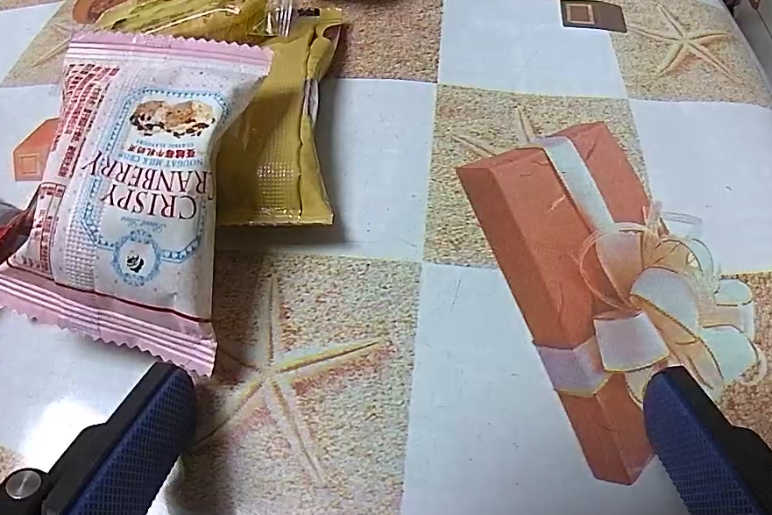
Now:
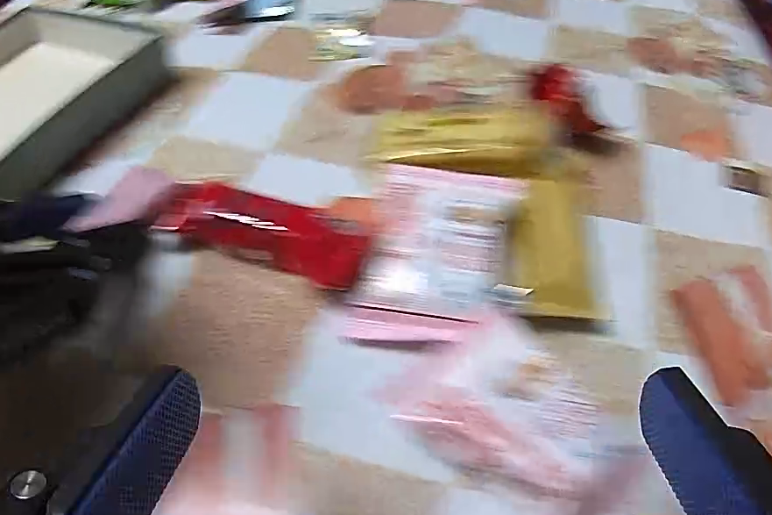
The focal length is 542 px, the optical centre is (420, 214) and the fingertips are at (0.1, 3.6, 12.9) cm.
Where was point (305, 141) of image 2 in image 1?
[33, 66]
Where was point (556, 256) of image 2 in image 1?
[278, 138]
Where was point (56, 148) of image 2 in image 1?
out of view
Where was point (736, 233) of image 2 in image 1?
[573, 82]
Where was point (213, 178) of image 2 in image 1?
out of view
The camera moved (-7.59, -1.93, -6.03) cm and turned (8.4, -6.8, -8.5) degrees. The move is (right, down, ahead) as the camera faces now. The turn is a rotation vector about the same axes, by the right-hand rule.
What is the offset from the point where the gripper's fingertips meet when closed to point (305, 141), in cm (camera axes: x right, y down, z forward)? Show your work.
In image 1: (33, 66)
Lens distortion: too large to triangulate
Depth by eye ≈ 26.8 cm
Right of the camera = (x − centre x) × depth ÷ focal length = (305 − 420) × 26.8 ÷ 542 = -5.7 cm
Down from the camera = (y − centre y) × depth ÷ focal length = (141 − 214) × 26.8 ÷ 542 = -3.6 cm
Offset = (right, down, depth) − fingertips = (-5.7, -3.6, 26.8) − (0.1, 3.6, 12.9) = (-5.8, -7.2, 13.9) cm
Between the fingers? no
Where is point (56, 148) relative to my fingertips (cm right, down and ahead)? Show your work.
In image 1: out of view, so can't triangulate
Depth by eye ≈ 24.1 cm
Right of the camera ≈ -19.4 cm
Down from the camera ≈ -3.5 cm
Offset = (right, down, depth) − fingertips = (-19.4, -3.5, 24.1) − (0.1, 3.6, 12.9) = (-19.5, -7.1, 11.2) cm
Between the fingers? no
